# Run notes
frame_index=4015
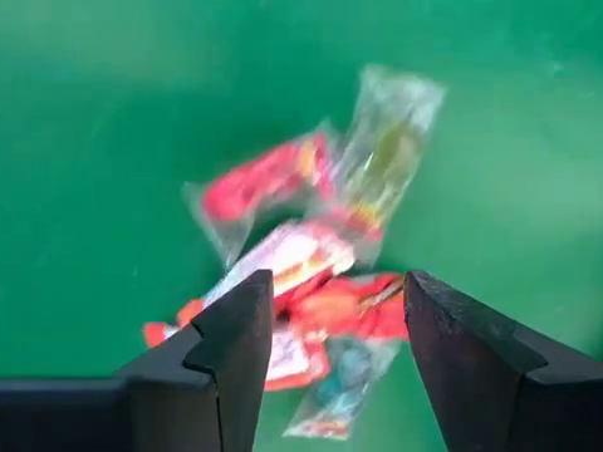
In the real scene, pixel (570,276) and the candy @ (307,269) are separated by fourteen centimetres, point to point.
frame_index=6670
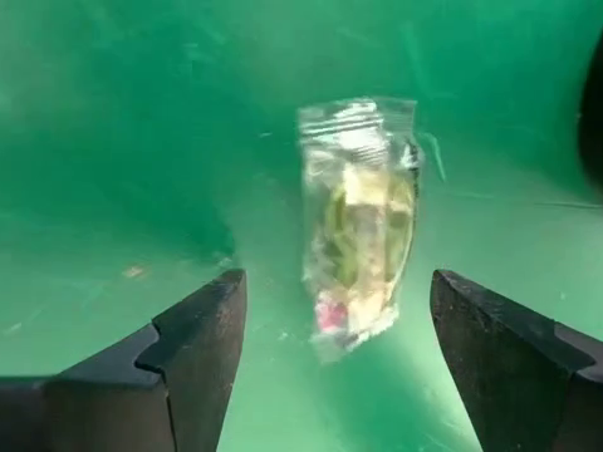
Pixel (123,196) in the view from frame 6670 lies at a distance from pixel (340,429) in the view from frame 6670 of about twelve centimetres.
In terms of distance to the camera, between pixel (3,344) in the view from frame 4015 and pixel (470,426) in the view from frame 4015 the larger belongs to pixel (3,344) in the view from frame 4015.
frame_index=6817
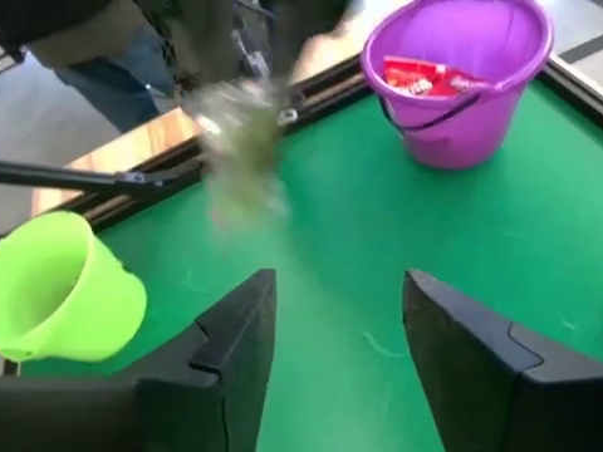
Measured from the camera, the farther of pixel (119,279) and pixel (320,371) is pixel (119,279).
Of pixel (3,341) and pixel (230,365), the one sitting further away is pixel (3,341).
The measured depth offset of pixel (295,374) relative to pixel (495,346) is thirty-two centimetres.
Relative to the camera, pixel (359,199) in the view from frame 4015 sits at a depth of seventeen centimetres.
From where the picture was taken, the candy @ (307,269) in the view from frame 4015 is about seventeen centimetres away.
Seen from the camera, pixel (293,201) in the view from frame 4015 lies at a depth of seventeen centimetres.
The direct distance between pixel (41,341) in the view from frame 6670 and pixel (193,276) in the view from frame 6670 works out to four centimetres.
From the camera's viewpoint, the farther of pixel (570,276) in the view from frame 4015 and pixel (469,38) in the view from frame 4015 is pixel (570,276) in the view from frame 4015.
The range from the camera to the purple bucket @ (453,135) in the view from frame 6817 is thirty-eight centimetres.
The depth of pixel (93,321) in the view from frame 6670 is eleven centimetres.
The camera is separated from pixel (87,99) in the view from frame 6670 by nine centimetres.
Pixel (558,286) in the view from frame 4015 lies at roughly twenty centimetres from the camera.
